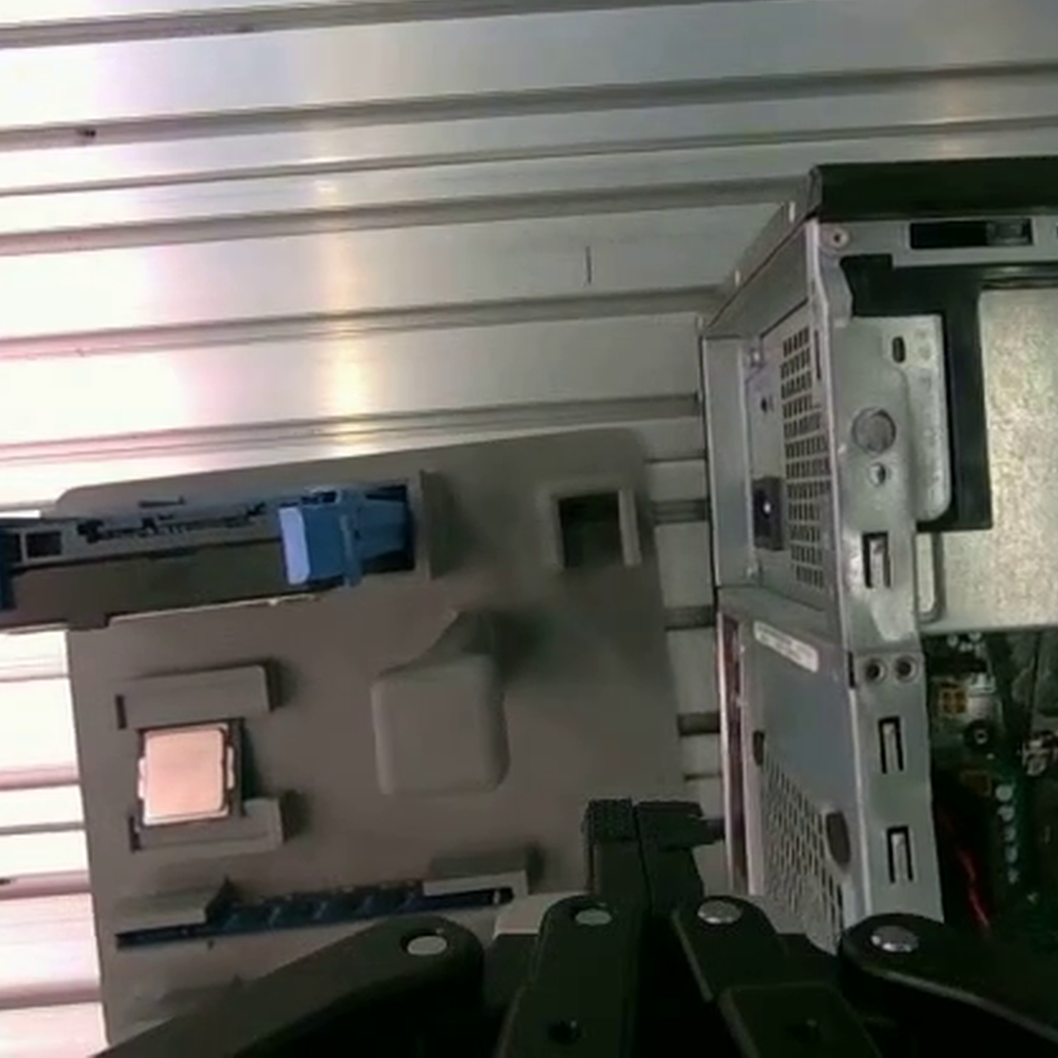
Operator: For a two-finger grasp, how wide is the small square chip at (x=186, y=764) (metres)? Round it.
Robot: 0.03 metres.
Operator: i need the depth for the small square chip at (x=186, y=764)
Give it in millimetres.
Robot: 356 millimetres.
